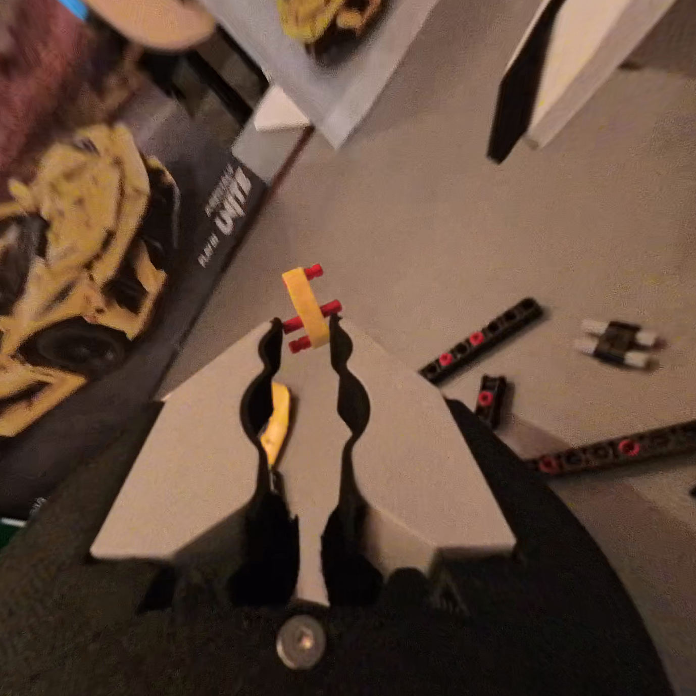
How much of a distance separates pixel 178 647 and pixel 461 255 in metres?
0.210

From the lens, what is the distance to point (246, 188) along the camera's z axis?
0.383 m

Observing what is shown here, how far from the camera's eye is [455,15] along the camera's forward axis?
315 millimetres

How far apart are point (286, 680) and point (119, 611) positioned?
26 millimetres

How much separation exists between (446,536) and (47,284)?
1.170 feet

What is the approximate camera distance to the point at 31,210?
0.937 ft

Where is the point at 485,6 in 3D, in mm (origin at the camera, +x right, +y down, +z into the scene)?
(92, -233, 296)

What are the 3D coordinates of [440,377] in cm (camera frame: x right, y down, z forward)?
(4.2, 1.4, 19.5)

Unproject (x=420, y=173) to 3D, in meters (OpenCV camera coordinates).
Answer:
(0.045, -0.111, 0.268)

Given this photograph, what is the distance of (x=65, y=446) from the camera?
1.121 ft

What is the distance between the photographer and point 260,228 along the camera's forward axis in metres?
0.378

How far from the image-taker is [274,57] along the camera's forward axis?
29.0 centimetres

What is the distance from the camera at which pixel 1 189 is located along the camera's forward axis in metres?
0.272

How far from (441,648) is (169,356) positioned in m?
0.380

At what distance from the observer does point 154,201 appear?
336 mm

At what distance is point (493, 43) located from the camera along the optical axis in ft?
0.903

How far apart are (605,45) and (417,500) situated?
0.105 meters
